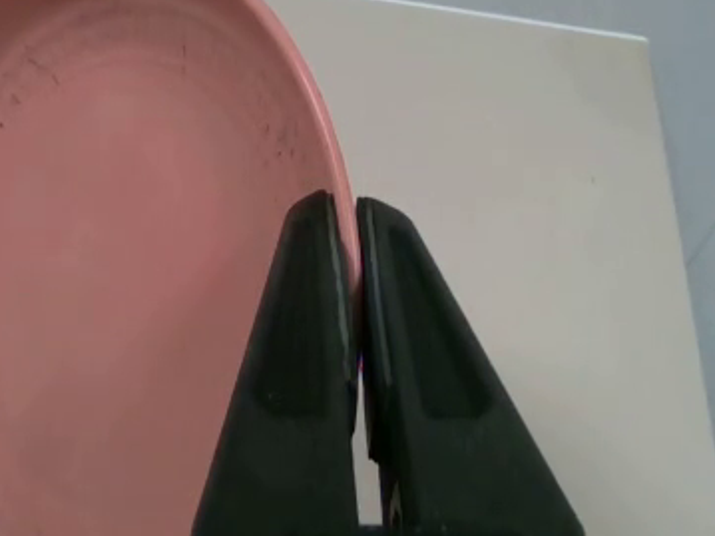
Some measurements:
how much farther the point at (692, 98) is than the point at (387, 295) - 56 cm
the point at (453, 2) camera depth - 63 cm
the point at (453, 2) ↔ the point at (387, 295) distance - 60 cm
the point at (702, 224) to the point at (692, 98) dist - 17 cm
